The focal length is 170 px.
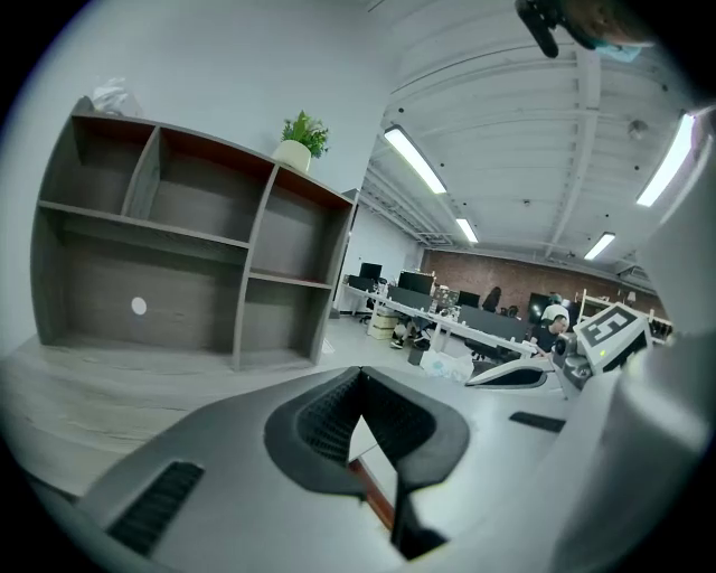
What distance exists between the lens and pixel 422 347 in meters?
2.394

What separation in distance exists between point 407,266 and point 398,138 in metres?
4.430

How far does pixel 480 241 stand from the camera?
424.3cm

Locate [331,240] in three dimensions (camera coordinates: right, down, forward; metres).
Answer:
(-0.090, -0.164, 0.558)

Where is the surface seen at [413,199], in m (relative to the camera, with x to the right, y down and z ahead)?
(1.178, -1.896, 3.281)

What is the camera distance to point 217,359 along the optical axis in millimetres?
383

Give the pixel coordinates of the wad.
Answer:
[448,366]

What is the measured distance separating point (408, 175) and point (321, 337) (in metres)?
3.027

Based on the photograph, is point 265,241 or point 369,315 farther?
point 369,315

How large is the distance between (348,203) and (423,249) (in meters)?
6.068

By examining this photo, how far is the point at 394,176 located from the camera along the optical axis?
2.646 meters

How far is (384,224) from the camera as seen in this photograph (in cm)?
450.7

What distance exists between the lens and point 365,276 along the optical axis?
11.674 ft

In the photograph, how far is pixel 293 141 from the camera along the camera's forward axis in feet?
1.105

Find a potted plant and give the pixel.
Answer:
(299, 139)

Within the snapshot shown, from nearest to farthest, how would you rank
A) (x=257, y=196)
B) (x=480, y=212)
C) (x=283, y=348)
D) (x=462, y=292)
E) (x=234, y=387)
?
1. (x=234, y=387)
2. (x=257, y=196)
3. (x=283, y=348)
4. (x=480, y=212)
5. (x=462, y=292)

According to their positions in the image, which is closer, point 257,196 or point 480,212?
point 257,196

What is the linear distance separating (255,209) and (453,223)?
178.80 inches

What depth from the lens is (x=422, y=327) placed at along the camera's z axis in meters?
2.873
